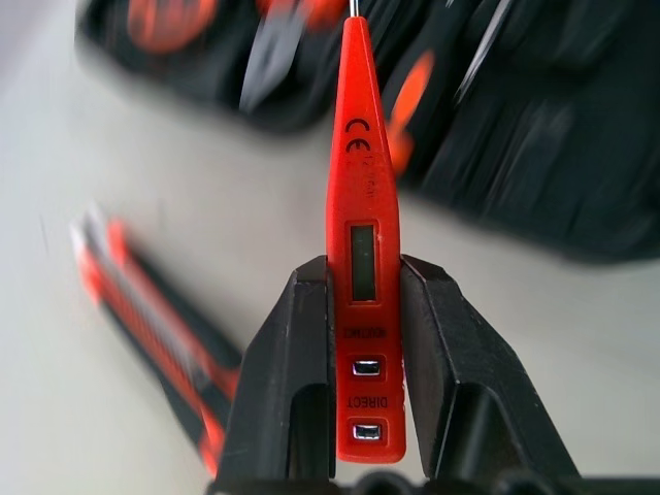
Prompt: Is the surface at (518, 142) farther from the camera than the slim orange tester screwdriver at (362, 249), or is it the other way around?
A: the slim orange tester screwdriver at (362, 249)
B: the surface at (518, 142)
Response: B

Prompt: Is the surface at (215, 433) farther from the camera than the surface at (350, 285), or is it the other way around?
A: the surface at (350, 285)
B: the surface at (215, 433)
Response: B

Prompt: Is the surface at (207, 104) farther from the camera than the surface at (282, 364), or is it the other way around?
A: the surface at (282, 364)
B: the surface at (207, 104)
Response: B

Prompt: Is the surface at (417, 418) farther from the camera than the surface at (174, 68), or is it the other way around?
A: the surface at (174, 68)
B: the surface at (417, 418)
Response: A

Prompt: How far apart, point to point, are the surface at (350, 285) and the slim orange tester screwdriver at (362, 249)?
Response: 0.8 cm

